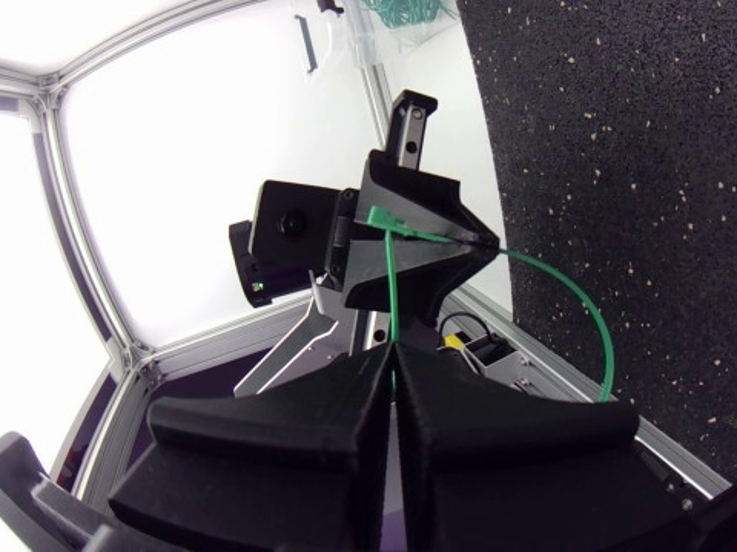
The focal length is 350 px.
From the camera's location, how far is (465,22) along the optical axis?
0.315 metres

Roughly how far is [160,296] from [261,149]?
0.412 metres

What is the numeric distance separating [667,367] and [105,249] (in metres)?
0.986

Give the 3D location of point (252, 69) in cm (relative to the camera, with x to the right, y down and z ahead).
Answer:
(-25.2, -42.6, 61.1)

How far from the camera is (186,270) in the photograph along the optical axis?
71.7cm

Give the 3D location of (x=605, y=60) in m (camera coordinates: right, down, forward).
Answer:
(0.176, -0.162, 0.180)

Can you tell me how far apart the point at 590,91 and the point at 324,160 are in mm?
586

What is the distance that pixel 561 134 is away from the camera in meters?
0.266

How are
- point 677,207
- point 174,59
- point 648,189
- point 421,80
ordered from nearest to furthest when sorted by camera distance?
1. point 677,207
2. point 648,189
3. point 421,80
4. point 174,59

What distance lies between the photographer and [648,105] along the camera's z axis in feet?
0.535

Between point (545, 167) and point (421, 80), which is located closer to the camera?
point (545, 167)

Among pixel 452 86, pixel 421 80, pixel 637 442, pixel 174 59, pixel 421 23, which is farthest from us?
pixel 174 59

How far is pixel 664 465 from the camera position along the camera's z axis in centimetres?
20.3

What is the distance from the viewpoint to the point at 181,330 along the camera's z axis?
0.756 m

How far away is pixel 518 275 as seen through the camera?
431 mm

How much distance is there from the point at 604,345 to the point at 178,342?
33.12 inches

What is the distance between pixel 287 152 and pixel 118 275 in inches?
19.48

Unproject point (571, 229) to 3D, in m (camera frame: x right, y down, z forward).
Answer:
(0.201, -0.045, 0.302)

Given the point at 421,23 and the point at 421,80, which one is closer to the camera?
the point at 421,23

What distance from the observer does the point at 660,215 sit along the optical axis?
0.626 ft

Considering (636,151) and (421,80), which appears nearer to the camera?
(636,151)

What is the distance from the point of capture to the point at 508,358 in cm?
44.2

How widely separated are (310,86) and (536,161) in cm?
53.4
